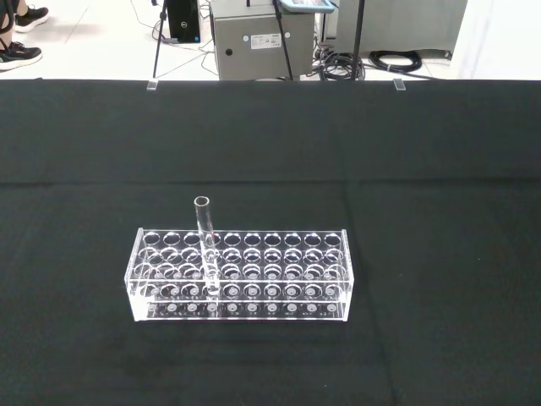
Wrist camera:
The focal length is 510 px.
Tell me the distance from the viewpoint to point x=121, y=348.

57.8 centimeters.

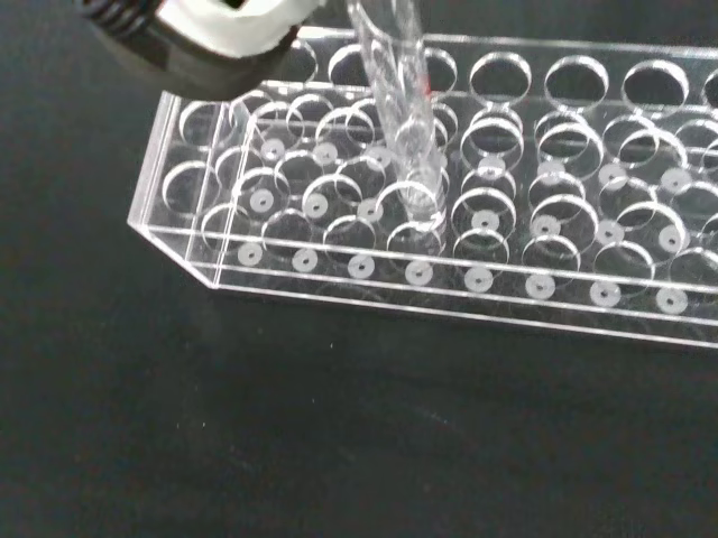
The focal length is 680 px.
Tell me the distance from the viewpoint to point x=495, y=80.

24.3 centimeters.

